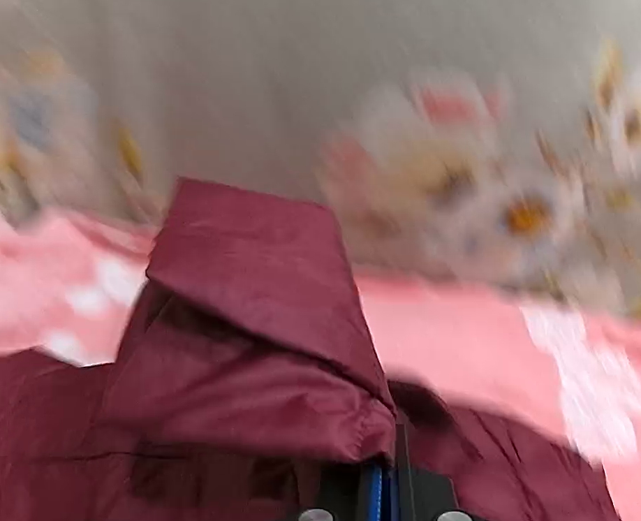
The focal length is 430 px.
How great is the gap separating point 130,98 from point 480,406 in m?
0.481

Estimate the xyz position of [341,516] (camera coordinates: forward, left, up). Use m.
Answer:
(0.078, -0.003, -0.053)

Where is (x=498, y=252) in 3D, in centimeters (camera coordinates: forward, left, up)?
(52.7, -23.0, 1.5)

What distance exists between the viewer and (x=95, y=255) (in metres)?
0.485

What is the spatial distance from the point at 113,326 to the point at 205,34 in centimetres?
30.0

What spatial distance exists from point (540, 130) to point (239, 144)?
0.316 m

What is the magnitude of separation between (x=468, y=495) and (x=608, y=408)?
0.858 feet

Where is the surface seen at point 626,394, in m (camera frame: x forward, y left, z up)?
(0.437, -0.398, -0.166)

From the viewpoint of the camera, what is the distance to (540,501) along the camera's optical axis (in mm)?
281

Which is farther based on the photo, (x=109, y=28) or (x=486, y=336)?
(x=486, y=336)

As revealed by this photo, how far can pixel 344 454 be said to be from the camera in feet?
0.299

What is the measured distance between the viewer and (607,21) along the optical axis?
330 millimetres

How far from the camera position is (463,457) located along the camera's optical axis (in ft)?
1.050

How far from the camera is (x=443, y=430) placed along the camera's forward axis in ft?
1.051

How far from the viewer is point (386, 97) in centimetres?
38.4

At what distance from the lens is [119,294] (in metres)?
0.448

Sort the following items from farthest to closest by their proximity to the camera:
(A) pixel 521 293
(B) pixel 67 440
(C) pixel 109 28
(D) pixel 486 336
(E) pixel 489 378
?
(A) pixel 521 293, (D) pixel 486 336, (E) pixel 489 378, (C) pixel 109 28, (B) pixel 67 440

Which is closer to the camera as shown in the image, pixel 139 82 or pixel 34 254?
pixel 139 82

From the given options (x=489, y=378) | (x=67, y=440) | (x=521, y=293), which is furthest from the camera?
(x=521, y=293)

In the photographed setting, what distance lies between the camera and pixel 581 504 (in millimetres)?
278

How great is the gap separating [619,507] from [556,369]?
20.9 centimetres

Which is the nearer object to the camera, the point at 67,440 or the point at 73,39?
the point at 67,440

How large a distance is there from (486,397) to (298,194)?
29.3 centimetres
